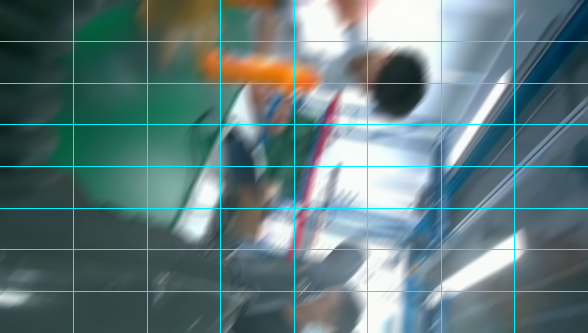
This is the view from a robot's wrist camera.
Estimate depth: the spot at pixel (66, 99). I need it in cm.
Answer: 44.5
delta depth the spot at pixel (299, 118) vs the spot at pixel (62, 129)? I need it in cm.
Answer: 262.5
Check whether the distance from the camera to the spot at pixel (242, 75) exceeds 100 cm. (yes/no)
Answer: No.
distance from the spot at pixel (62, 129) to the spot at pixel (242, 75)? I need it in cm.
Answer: 43.5
